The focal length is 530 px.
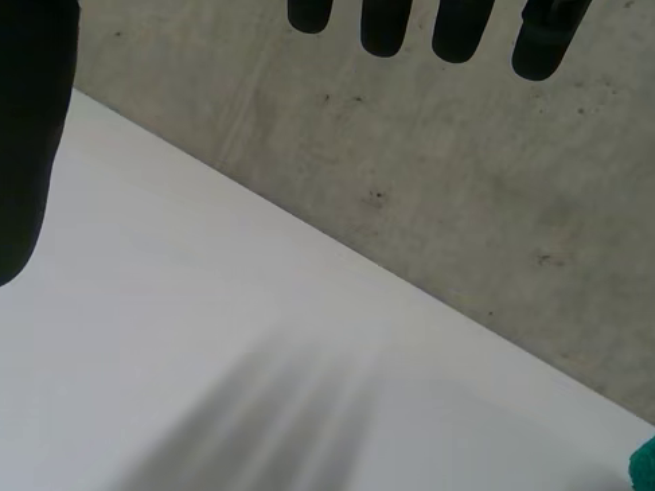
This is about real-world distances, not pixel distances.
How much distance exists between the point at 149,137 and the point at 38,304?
43.9 centimetres

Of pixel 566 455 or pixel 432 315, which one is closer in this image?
pixel 566 455

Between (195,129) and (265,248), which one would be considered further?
(195,129)

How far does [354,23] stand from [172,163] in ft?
0.910

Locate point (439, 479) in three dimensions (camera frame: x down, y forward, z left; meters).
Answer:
(0.151, 0.348, -0.071)

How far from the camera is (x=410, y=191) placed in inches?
25.47

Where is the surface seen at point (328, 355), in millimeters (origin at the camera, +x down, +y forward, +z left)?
(86, 418, -1)

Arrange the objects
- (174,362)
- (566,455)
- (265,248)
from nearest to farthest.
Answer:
(174,362), (566,455), (265,248)

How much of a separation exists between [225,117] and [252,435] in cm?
48.6

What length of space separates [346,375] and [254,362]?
0.077m

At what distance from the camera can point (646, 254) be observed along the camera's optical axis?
593mm

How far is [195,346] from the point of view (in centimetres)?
34.8

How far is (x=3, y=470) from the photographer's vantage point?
0.215 metres

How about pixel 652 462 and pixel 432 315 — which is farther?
pixel 432 315

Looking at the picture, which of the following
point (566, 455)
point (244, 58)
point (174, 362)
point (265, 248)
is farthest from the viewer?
point (244, 58)

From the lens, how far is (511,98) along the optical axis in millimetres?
593

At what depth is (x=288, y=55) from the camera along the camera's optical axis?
64.9cm

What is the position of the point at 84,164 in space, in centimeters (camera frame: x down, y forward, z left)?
(-8.2, 52.1, 24.8)

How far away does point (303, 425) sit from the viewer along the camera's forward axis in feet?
1.083

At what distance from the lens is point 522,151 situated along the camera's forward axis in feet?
1.976

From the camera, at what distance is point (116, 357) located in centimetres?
30.4

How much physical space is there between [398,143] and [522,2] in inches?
7.62

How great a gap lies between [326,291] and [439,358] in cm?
12.4
